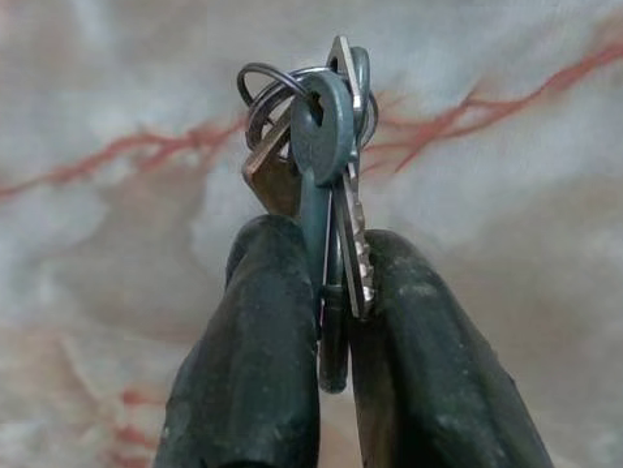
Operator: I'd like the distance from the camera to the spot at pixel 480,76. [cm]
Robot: 13.2 cm
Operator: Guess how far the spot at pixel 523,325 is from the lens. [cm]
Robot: 17.4 cm
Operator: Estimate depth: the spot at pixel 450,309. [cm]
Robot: 7.0 cm
